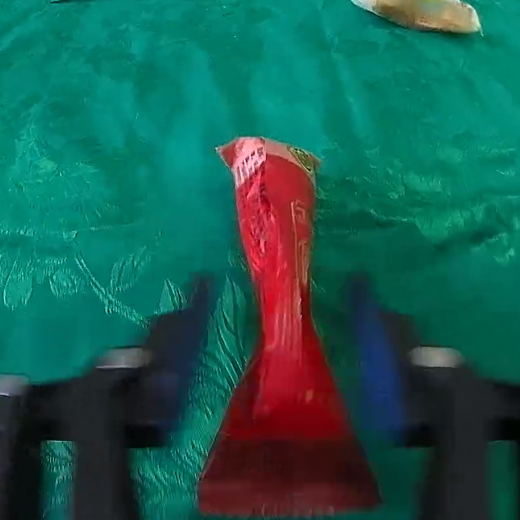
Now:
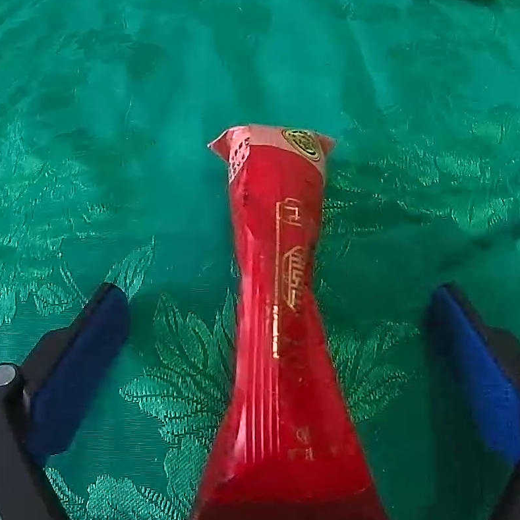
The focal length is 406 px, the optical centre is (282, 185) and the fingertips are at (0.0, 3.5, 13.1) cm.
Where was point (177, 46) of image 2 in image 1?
[177, 68]
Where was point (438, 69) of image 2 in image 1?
[410, 100]
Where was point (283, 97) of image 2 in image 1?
[272, 120]
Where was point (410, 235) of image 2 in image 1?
[378, 239]
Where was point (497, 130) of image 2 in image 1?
[459, 154]
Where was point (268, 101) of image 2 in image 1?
[258, 123]
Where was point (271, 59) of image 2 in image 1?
[262, 85]
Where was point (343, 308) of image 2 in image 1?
[323, 296]
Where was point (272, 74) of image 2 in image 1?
[262, 98]
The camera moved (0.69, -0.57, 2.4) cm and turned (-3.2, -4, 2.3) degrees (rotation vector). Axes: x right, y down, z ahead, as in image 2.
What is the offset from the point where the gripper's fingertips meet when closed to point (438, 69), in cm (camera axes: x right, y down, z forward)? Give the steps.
Match in image 1: (410, 100)
Lens distortion: too large to triangulate
Depth ≈ 18.4 cm
Right of the camera ≈ 7.7 cm
Down from the camera ≈ -5.7 cm
From the fingertips = (right, down, depth) − fingertips = (7.7, -5.7, 18.4) − (0.0, 3.5, 13.1) = (7.7, -9.2, 5.3) cm
Between the fingers? no
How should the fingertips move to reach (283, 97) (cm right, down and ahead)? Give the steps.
Match in image 1: (272, 120)
Lens distortion: small
Corrected for the turn = (272, 120) rotated by (3.2, 4, -2.3) degrees = (297, 96)
Disparity in x = 297 − 283 = 14 px
Pixels from centre = 297 − 282 = 15 px
Depth = (focal length × move right − pixels from centre × move ahead) / disparity = (406 × 0.69 − 15 × 2.4) / 14 = (280.14 − 36) / 14 = 244.14 / 14 = 17.4 cm
Right of the camera = (x − centre x) × depth / focal length = (283 − 282) × 17.4 / 406 = 0.0 cm
Down from the camera = (y − centre y) × depth / focal length = (97 − 185) × 17.4 / 406 = -3.8 cm
From the fingertips = (right, down, depth) − fingertips = (0.0, -3.8, 17.4) − (0.0, 3.5, 13.1) = (0.0, -7.3, 4.3) cm
Between the fingers? no
